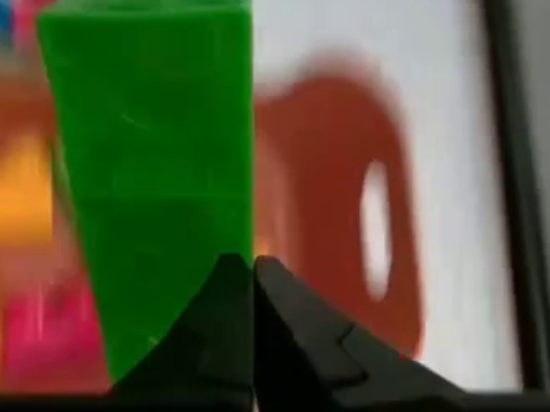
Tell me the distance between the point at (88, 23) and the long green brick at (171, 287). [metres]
0.055 m
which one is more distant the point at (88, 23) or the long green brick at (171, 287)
the long green brick at (171, 287)
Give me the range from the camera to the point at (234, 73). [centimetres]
9.1 cm
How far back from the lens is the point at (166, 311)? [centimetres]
11.5 cm
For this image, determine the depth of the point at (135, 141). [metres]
0.096 m
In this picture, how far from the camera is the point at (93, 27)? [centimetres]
8.6 cm
